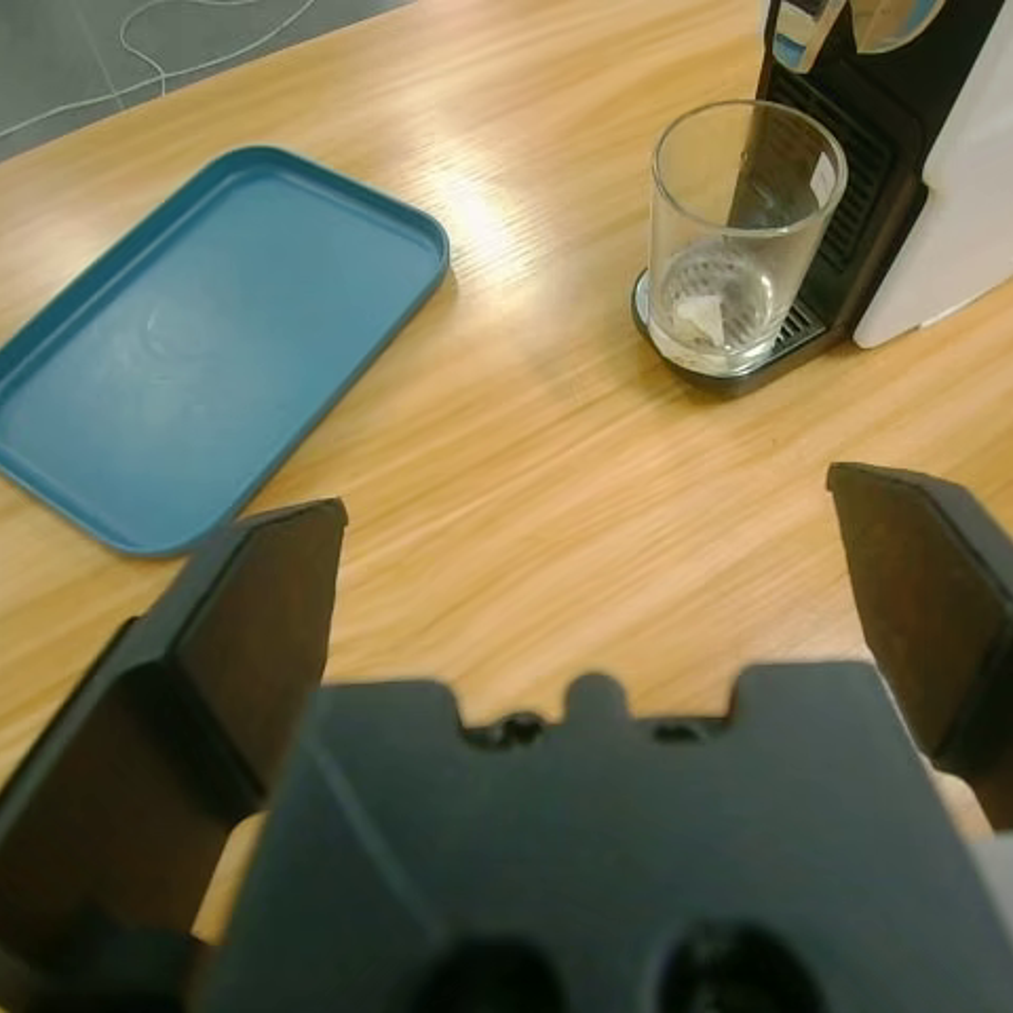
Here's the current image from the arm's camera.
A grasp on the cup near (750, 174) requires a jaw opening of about 2.7 in.
